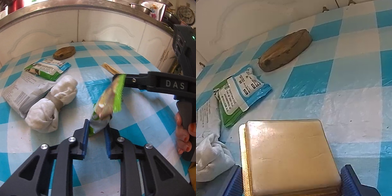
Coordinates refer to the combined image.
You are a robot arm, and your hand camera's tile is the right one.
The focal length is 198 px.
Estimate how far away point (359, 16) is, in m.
0.261
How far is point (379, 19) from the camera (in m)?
0.232
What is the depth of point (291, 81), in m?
0.232
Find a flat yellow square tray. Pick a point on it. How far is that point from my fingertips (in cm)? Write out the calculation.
Where the fingertips would meet: pixel (295, 174), depth ≈ 12.9 cm
Flat yellow square tray: pixel (290, 157), depth ≈ 11.9 cm
Ahead = object depth - fingertip depth = 11.9 - 12.9 = -1.0 cm
Right of the fingertips ≈ -0.3 cm
Down from the fingertips ≈ -1.3 cm
Distance = √(ahead² + right² + down²) = √((-1.0)² + (-0.3)² + (-1.3)²) = 1.7 cm
